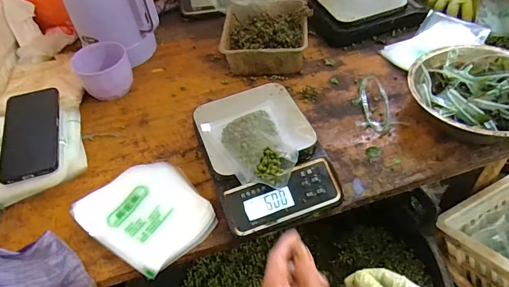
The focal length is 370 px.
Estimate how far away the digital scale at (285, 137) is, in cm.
51.0
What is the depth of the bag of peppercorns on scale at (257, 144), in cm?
46.1
